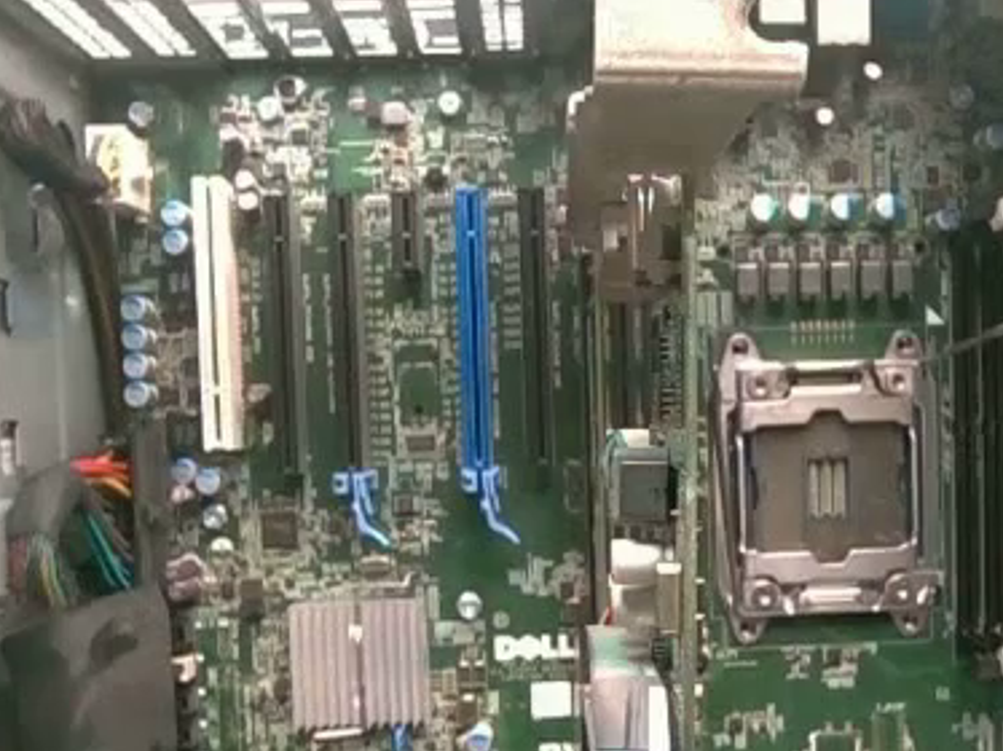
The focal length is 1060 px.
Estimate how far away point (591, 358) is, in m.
0.35
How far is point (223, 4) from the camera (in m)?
0.29
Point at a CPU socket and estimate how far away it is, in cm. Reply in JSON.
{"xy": [819, 438], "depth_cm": 35.3}
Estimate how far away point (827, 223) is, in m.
0.35
